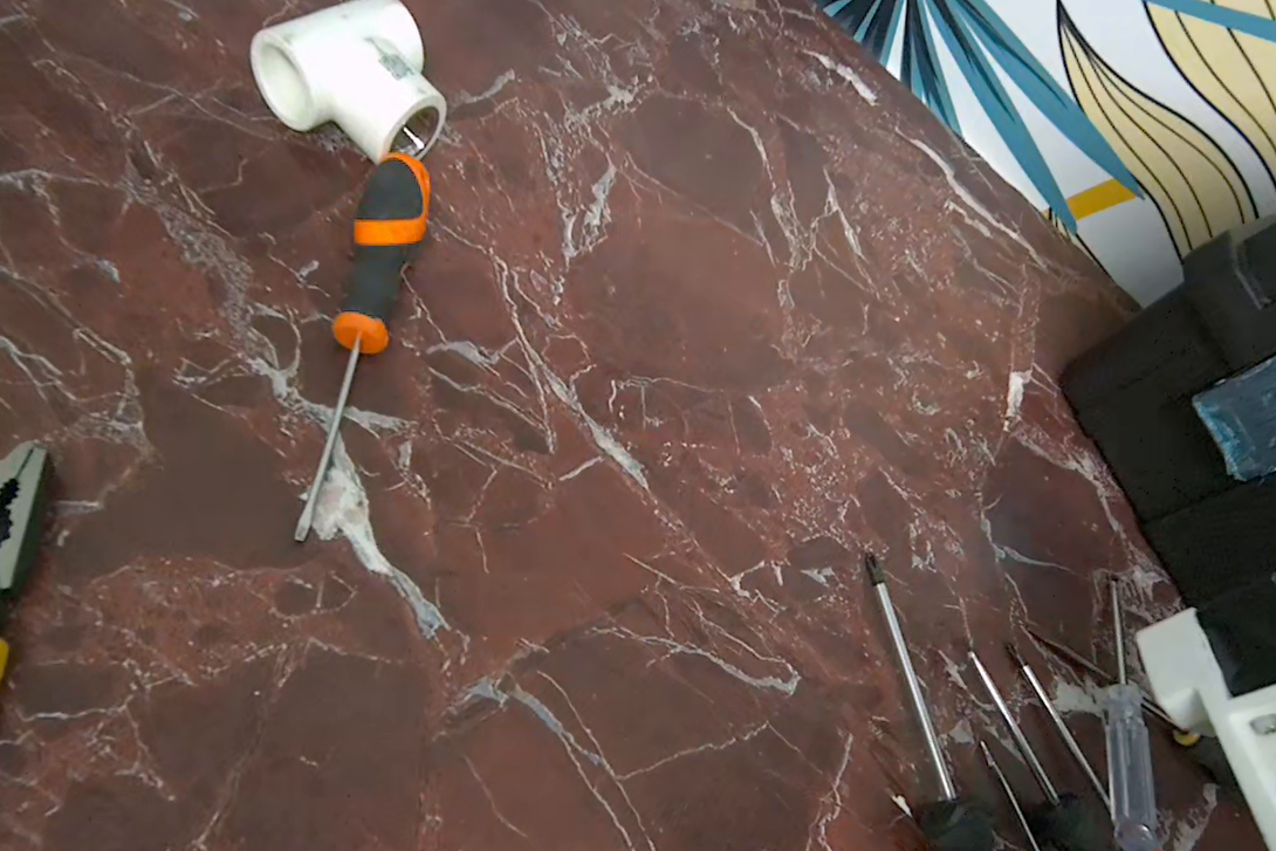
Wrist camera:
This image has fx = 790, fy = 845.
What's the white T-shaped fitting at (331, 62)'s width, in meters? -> 0.061m, roughly.
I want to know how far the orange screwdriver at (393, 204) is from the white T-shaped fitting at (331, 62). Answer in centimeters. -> I'd say 5.7cm.
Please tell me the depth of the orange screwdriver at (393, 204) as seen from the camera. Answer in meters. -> It's roughly 0.302m from the lens.
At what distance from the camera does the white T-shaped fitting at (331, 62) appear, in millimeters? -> 304mm or so.
